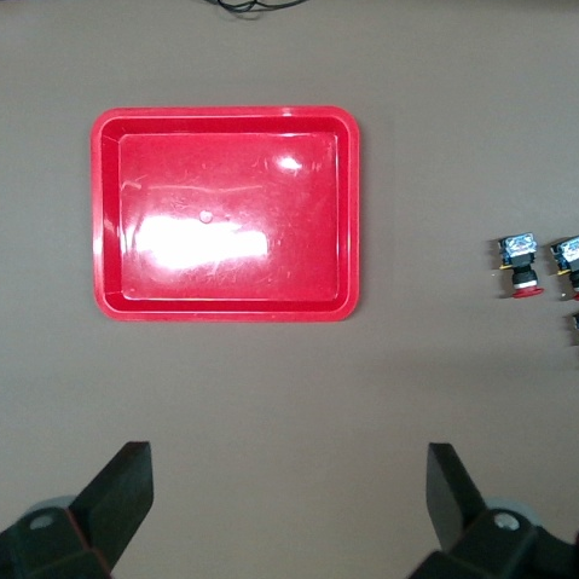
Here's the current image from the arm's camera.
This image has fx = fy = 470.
Determine whether the empty red tray is wider than 200 mm.
(a) No
(b) Yes
=> (b) Yes
What is the distance between the camera and the empty red tray?
(a) 1066 mm
(b) 606 mm
=> (b) 606 mm
